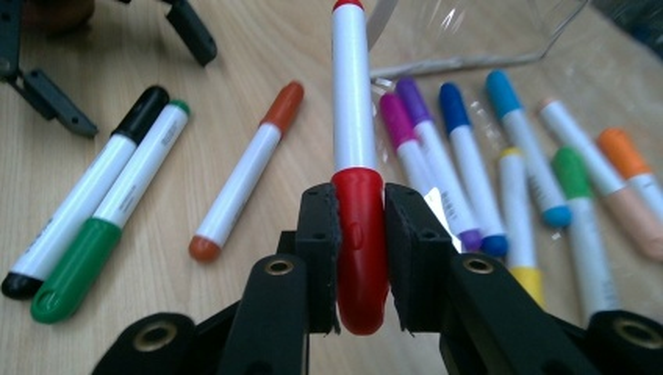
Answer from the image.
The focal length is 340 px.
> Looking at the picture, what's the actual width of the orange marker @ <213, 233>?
1.4cm
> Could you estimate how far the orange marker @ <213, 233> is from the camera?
16.9cm
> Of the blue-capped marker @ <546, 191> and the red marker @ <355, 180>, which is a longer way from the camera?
the blue-capped marker
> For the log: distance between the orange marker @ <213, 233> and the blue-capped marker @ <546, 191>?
20.1cm
